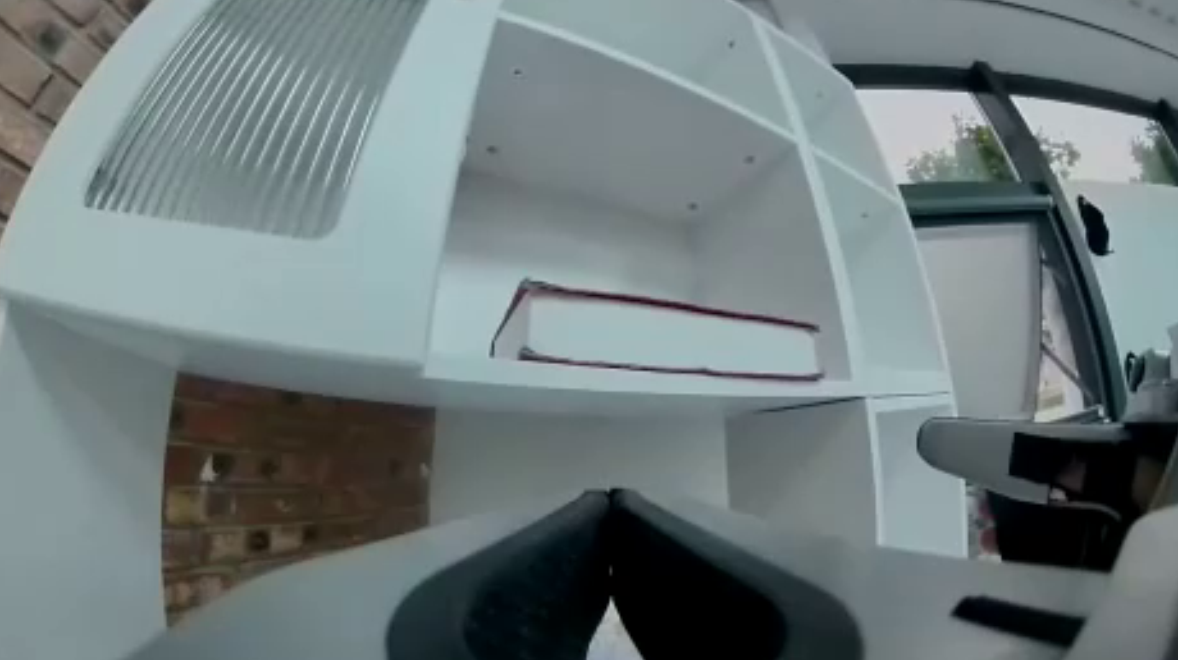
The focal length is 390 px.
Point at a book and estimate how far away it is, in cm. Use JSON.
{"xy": [549, 326], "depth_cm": 24.3}
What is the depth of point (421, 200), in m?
0.212
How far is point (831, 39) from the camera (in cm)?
131.8
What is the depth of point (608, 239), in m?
0.585
